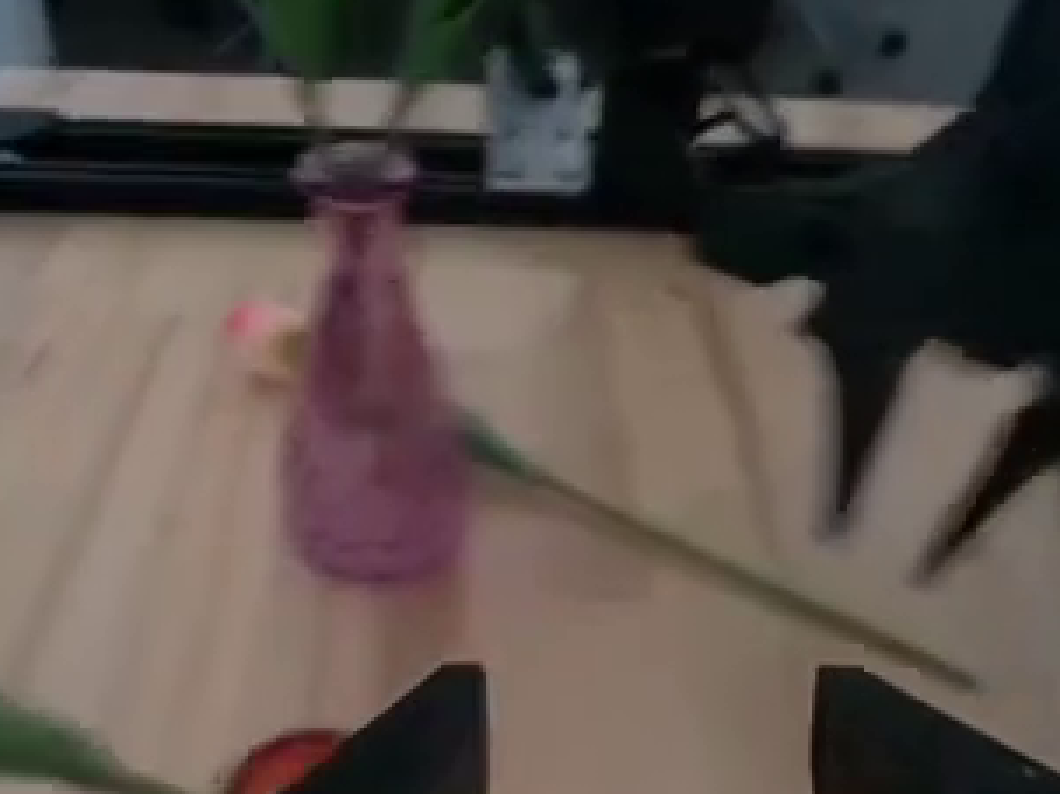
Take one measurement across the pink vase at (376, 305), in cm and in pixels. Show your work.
Physical size ≈ 15.2 cm
Endpoints: (376, 145), (376, 582)
Size in pixels = 582 - 145 = 437 px
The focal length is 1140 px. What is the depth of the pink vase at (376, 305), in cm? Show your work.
Distance = focal length × physical size / size in pixels = 1140 × 15.2 / 437 = 39.7 cm
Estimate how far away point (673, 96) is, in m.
0.57
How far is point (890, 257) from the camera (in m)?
0.29
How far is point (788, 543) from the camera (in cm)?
44.2
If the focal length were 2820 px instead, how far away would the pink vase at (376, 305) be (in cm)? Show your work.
Distance = focal length × physical size / size in pixels = 2820 × 15.2 / 437 = 98.1 cm
